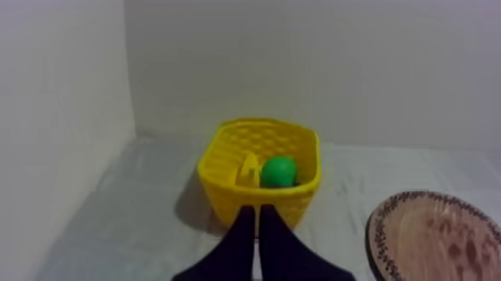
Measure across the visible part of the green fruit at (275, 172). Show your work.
Physical span ≈ 6.8 cm
Opposite edges: (261, 172), (297, 172)
Span in the image = 297 - 261 = 36 px
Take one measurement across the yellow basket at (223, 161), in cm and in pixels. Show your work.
Physical span ≈ 18.7 cm
Opposite edges: (197, 172), (321, 173)
Span in the image = √((321 - 197)² + (173 - 172)²) = 124 px
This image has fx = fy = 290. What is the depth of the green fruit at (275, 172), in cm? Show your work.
Distance = focal length × physical span / span in the image = 290 × 6.8 / 36 = 54.8 cm
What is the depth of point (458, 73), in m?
0.635
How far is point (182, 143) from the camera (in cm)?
74.4
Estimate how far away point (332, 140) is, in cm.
74.8
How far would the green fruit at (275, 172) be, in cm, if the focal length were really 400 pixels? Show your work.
Distance = focal length × physical span / span in the image = 400 × 6.8 / 36 = 75.6 cm
